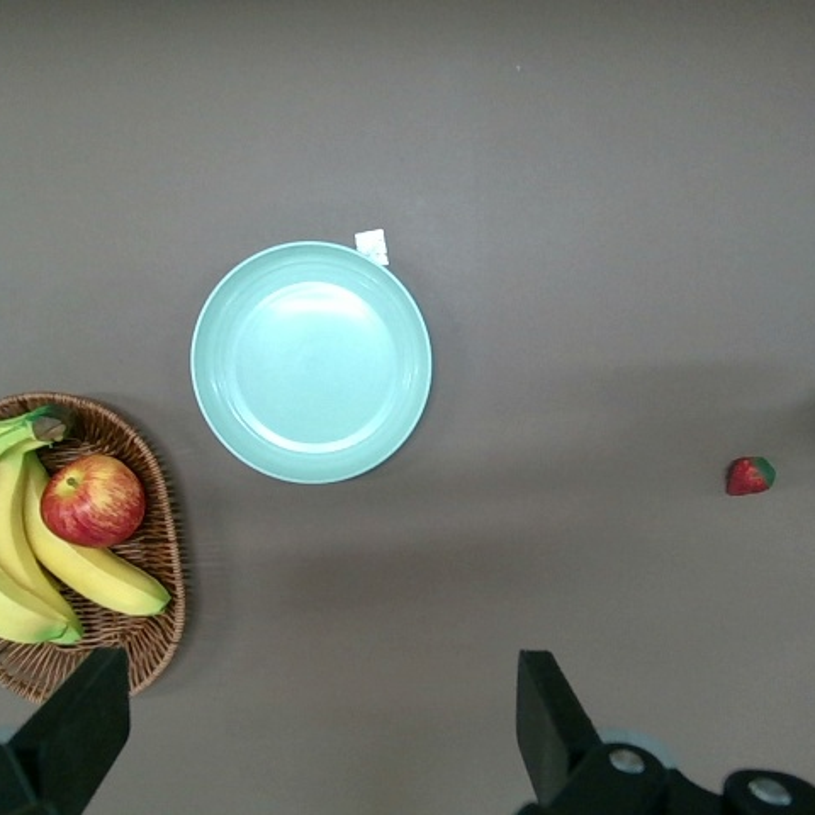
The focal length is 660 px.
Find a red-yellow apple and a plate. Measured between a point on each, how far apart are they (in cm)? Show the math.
Red-yellow apple: pixel (95, 500), depth: about 51.3 cm
Plate: pixel (311, 343), depth: about 55.6 cm
Offset in the image plane: about 20.8 cm
Depth offset = 55.6 - 51.3 = 4.3 cm
Distance = sqrt(offset in the image plane^2 + depth offset^2) = sqrt(20.8^2 + 4.3^2) = 21.2 cm
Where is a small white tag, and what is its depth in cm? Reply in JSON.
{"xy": [370, 245], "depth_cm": 55.0}
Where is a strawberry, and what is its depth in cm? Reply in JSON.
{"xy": [753, 474], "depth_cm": 53.6}
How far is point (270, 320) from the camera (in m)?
0.554
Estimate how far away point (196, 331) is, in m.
0.539
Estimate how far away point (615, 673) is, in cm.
58.1
